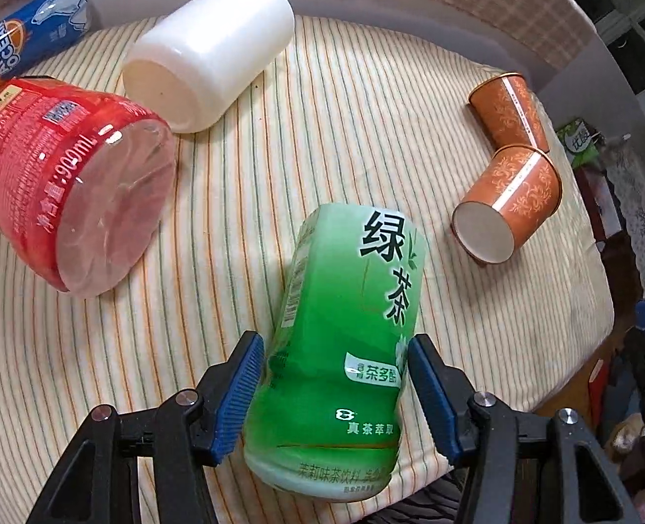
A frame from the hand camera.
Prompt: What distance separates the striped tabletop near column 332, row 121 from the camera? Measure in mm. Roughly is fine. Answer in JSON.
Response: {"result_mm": 201}

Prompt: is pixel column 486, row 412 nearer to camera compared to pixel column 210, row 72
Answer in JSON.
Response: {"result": true}

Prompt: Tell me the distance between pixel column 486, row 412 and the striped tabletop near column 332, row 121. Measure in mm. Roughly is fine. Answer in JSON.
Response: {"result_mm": 198}

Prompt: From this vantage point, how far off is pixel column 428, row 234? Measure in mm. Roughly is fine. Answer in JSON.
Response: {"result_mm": 203}

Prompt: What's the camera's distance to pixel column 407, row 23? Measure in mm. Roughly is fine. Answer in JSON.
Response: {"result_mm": 274}

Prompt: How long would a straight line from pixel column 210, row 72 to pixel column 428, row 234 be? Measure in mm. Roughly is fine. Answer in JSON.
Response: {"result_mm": 169}

